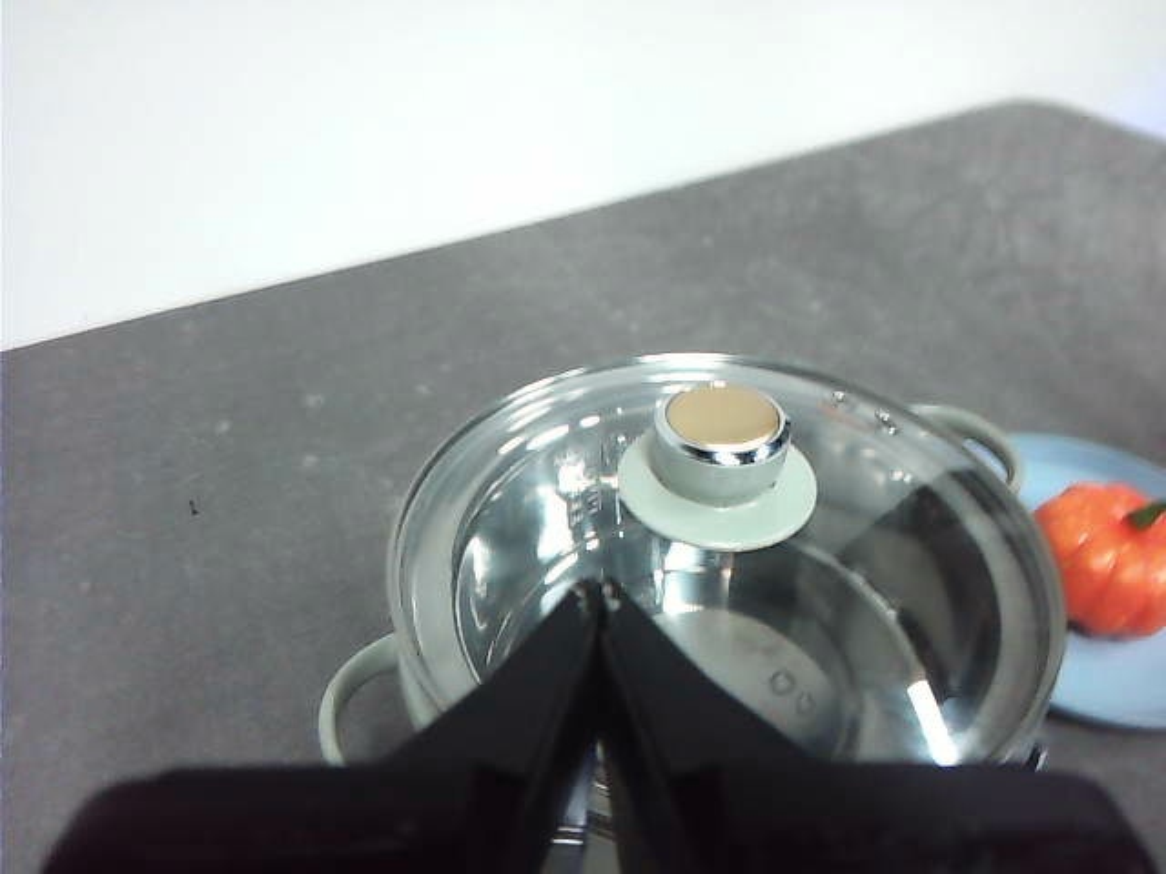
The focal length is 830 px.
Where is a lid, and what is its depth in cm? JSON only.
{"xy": [755, 487], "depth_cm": 25.7}
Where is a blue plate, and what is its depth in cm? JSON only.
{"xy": [1112, 683], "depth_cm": 40.2}
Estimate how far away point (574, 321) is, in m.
0.69
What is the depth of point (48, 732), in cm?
40.9
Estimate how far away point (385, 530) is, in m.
0.51
